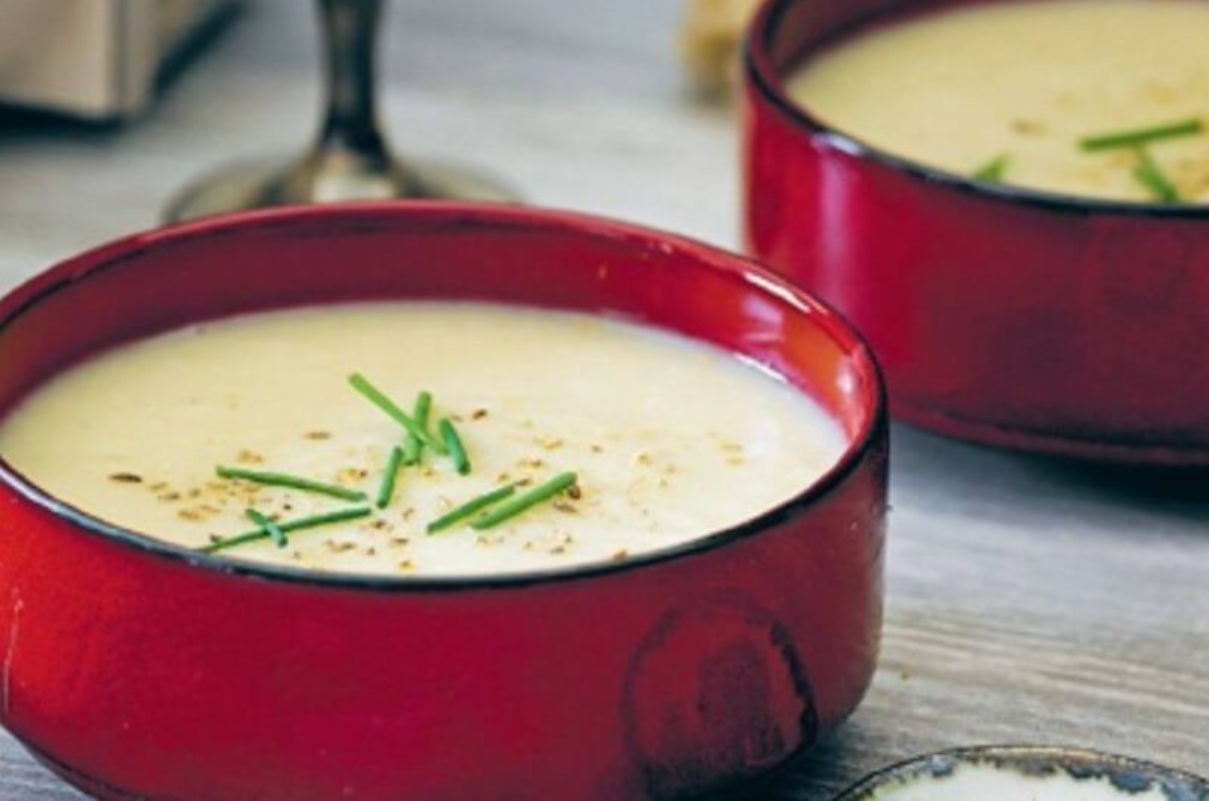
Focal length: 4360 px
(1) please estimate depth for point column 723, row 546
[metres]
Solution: 0.608
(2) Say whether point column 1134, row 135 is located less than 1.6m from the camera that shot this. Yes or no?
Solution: yes
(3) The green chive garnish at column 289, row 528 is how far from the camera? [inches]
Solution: 25.1
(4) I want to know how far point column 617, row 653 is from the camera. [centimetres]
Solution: 60.5
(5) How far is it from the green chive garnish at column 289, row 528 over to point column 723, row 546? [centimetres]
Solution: 6.9
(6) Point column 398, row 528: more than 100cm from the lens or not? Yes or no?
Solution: no
